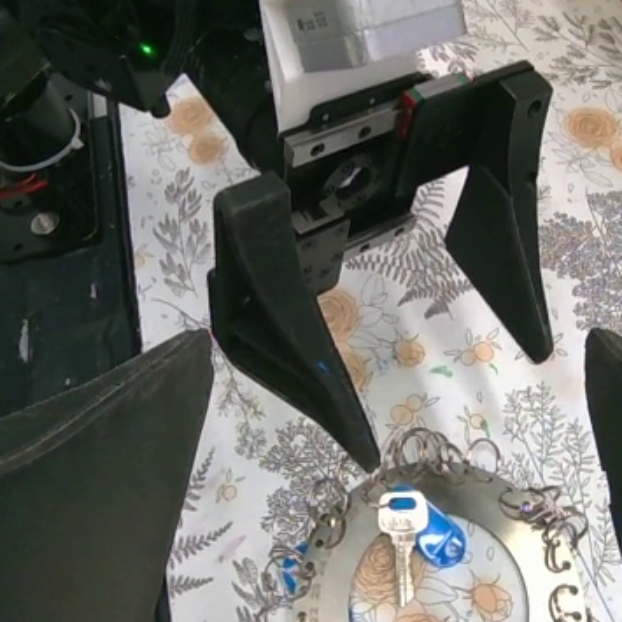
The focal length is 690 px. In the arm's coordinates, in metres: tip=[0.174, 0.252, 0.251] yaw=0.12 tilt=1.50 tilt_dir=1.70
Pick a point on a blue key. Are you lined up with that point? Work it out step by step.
Blue key: at (442, 542)
Going straight down, the gripper lands at: (429, 574)
Offset right in the picture ≈ 0.007 m
Offset up in the picture ≈ 0.014 m
Picture right, in the arm's axes = (cos(yaw), sin(yaw)) = (cos(0.12), sin(0.12)) = (0.993, 0.120)
Picture up, in the arm's axes = (-sin(yaw), cos(yaw)) = (-0.120, 0.993)
Move = offset right × picture right + offset up × picture up = 0.007 × (0.993, 0.120) + 0.014 × (-0.120, 0.993) = (0.005, 0.015) m
Goal = tip + move = (0.174, 0.252) + (0.005, 0.015) = (0.179, 0.267) m
Length of the move = √(0.005² + 0.015²) = 0.016 m
Lined up (within 0.02 m)? 0.016 < 0.02, so yes
